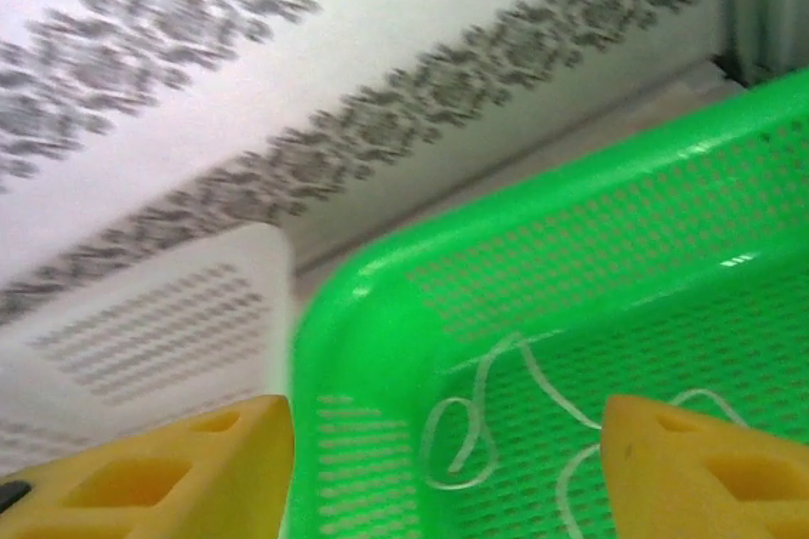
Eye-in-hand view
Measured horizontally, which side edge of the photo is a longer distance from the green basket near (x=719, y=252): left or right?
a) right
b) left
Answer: b) left
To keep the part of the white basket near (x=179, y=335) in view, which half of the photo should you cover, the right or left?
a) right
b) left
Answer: a) right
